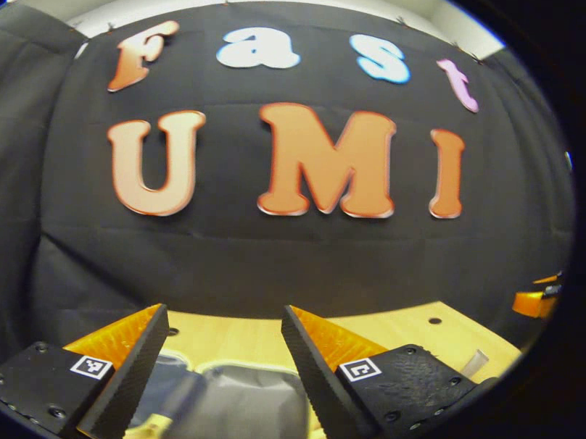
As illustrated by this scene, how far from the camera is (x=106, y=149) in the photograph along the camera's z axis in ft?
1.731

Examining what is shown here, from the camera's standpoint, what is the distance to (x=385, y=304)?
74.1 cm

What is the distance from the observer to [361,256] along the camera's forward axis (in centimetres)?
67.6

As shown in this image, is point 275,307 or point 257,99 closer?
point 257,99

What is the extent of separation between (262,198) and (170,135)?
33.4 centimetres

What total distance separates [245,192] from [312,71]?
464mm

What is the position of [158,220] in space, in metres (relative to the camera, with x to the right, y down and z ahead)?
(-0.395, 0.005, 0.603)

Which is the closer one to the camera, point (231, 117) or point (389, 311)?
point (231, 117)

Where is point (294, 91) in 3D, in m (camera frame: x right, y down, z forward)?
(0.031, -0.402, 0.564)

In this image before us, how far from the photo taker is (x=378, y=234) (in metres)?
0.665

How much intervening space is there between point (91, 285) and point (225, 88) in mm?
897

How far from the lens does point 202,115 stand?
0.547 metres

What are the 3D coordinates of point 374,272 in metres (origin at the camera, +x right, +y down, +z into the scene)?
(0.268, 0.187, 0.694)

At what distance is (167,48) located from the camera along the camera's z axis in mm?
486

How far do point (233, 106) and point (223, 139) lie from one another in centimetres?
11.5

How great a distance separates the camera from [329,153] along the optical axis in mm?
600

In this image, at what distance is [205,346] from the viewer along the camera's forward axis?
0.540m

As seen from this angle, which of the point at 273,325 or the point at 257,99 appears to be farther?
the point at 273,325

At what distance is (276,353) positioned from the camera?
1.803 feet

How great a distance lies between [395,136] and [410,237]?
0.342m

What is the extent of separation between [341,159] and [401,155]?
0.646 feet
